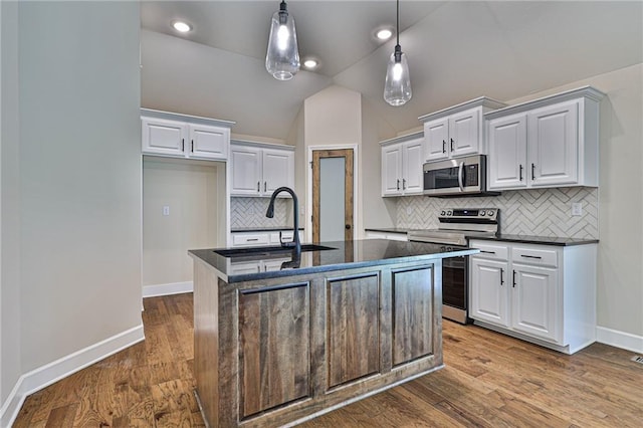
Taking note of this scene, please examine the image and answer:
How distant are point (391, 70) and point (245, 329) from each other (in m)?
1.98

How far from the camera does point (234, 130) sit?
512cm

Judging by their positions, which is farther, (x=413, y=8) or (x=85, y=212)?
(x=413, y=8)

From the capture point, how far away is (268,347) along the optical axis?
1.71 metres

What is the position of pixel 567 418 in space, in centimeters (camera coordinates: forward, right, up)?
(187, 137, -114)

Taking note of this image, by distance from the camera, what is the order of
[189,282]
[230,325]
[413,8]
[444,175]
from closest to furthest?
[230,325] < [413,8] < [444,175] < [189,282]

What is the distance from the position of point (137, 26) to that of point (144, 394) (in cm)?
302

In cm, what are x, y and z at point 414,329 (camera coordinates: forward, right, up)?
(227, 63, -78)

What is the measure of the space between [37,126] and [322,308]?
2246mm

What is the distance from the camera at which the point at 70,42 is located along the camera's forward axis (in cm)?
246

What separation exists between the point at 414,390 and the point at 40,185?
112 inches

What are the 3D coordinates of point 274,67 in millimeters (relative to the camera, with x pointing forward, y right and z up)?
(2062, -287, 899)

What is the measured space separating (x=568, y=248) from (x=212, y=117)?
4478 mm

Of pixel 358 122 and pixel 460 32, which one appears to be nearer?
pixel 460 32

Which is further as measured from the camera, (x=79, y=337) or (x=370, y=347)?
(x=79, y=337)

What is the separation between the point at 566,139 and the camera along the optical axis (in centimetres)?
291

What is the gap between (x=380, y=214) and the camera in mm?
5012

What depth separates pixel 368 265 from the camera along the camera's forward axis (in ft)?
5.99

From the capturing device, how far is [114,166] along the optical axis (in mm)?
2824

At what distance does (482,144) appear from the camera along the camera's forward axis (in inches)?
138

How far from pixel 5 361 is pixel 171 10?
313 cm

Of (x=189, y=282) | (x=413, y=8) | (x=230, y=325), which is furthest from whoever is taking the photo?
(x=189, y=282)

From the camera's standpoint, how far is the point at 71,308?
8.14 feet
